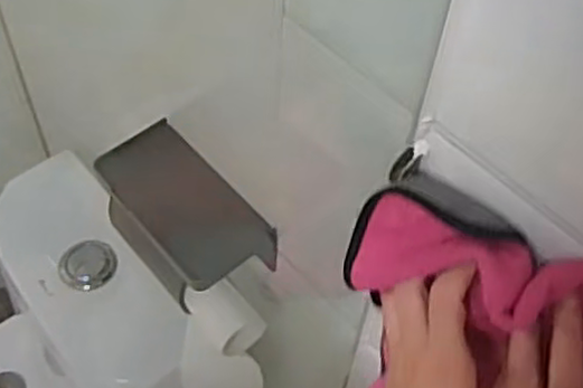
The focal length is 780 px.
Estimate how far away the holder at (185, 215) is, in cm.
76.9
